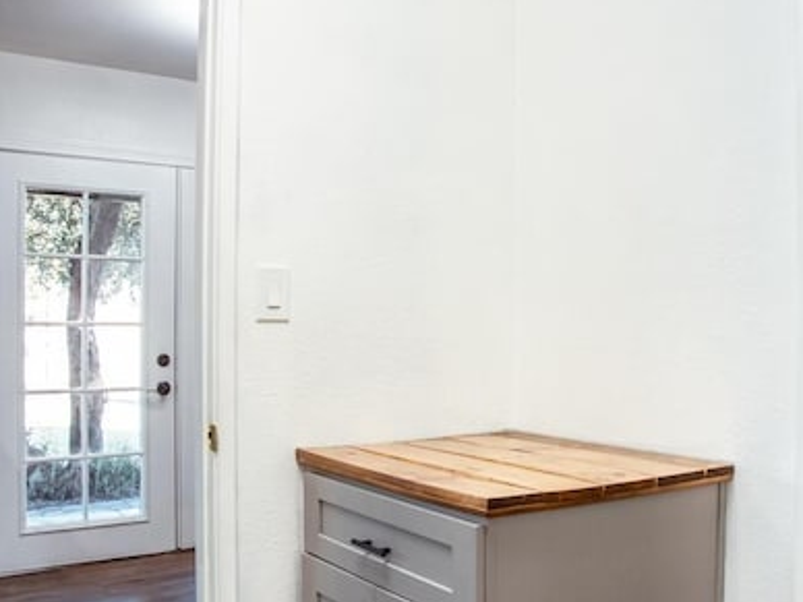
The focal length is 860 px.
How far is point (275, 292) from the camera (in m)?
1.911
